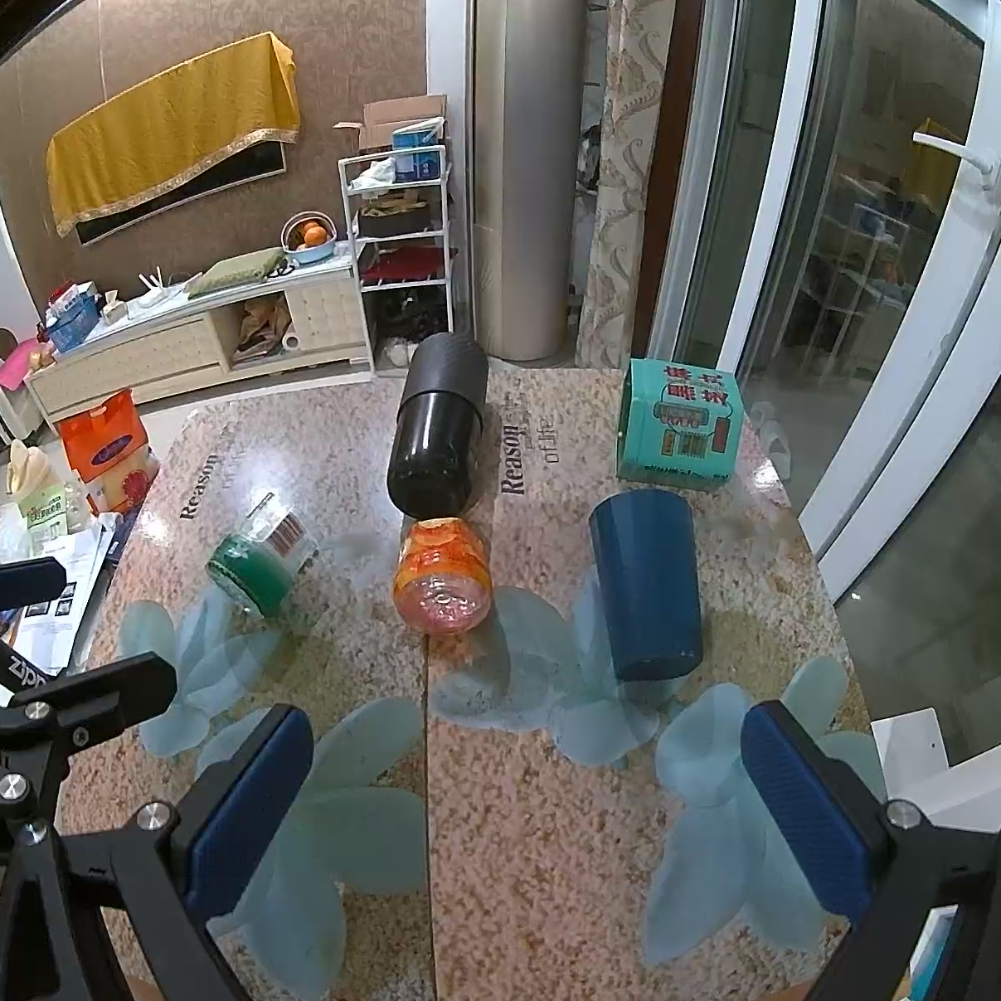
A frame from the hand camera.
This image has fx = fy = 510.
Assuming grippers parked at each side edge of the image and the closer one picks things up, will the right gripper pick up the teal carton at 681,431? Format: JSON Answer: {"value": "yes"}
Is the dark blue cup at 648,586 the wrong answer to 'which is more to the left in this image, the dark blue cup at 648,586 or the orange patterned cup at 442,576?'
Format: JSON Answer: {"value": "yes"}
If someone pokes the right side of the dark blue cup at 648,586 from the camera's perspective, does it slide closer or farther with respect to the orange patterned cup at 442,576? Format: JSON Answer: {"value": "closer"}
